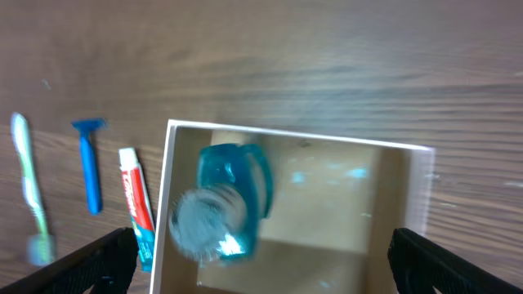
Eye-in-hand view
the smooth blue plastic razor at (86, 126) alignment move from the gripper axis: 21 cm to the left; 4 cm down
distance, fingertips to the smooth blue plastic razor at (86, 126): 31 cm
